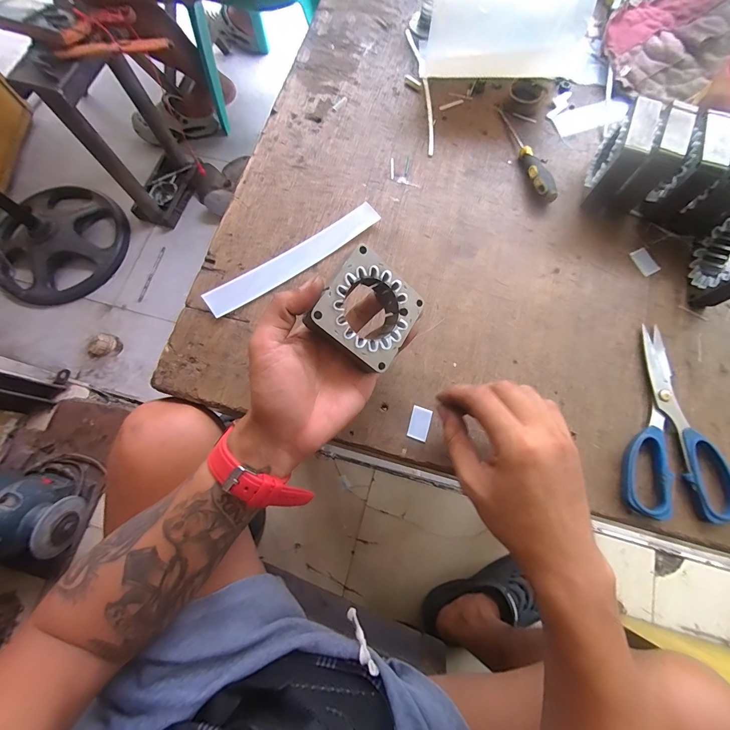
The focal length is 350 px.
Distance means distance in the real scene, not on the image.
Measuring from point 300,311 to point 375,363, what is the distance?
0.070 m

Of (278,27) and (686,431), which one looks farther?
(278,27)

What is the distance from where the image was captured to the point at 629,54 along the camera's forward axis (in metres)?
0.435

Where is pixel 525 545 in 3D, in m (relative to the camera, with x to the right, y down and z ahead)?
(0.104, 0.116, 0.228)

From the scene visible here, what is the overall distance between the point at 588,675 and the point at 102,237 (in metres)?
1.577

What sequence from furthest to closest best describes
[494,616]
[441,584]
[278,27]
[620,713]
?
[278,27] > [441,584] > [494,616] > [620,713]

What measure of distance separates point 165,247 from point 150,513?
1.131 meters

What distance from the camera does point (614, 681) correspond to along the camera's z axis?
8.57 inches

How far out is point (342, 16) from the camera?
1.573 feet

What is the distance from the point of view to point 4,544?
0.649 metres

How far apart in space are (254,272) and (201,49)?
3.572 feet

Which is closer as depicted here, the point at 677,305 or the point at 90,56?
the point at 677,305

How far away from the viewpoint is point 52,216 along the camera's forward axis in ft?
3.769

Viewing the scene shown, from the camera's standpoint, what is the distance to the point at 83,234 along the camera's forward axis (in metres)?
1.174

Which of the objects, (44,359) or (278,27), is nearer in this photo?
(44,359)

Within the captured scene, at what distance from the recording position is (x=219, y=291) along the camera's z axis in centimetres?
36.8

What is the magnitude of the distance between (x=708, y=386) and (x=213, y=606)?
52.4 cm

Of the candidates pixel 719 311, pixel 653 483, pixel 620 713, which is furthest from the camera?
pixel 719 311

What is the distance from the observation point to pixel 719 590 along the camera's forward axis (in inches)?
27.94

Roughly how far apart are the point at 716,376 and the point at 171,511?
1.635 feet

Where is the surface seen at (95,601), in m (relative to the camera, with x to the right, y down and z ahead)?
(-0.195, 0.171, 0.255)

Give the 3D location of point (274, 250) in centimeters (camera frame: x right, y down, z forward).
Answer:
(-10.0, -12.6, 39.0)

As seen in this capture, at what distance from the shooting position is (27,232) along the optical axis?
1.121 meters
